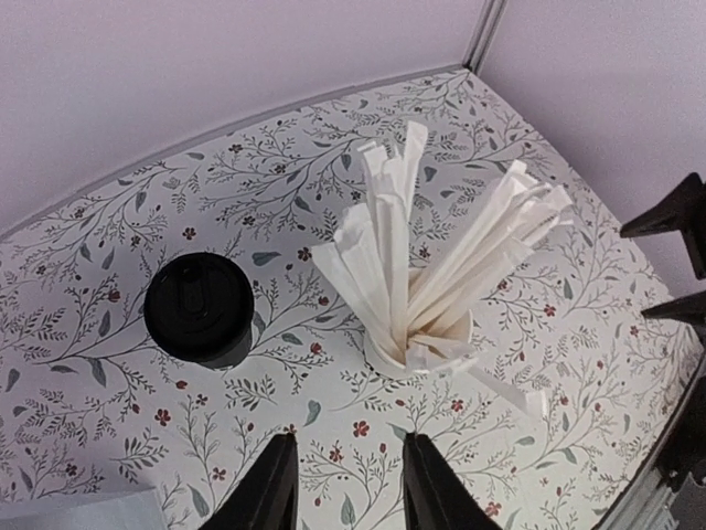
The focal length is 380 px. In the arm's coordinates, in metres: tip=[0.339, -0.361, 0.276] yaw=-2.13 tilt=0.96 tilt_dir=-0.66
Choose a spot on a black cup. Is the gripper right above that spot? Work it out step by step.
Black cup: pixel (200, 303)
Where the gripper would land: (312, 452)
Gap right in the picture ≈ -0.091 m
Gap up in the picture ≈ 0.100 m
Picture right, in the arm's axes = (cos(yaw), sin(yaw)) = (cos(-2.13), sin(-2.13)) = (-0.531, -0.848)
Picture up, in the arm's axes = (-sin(yaw), cos(yaw)) = (0.848, -0.531)
Move = gap right * picture right + gap up * picture up = -0.091 * (-0.531, -0.848) + 0.100 * (0.848, -0.531) = (0.133, 0.024) m
Target = tip + move = (0.339, -0.361) + (0.133, 0.024) = (0.472, -0.337) m
Length of the move = sqrt(0.133^2 + 0.024^2) = 0.135 m
Lined up (within 0.02 m)? 0.135 >= 0.02, so no
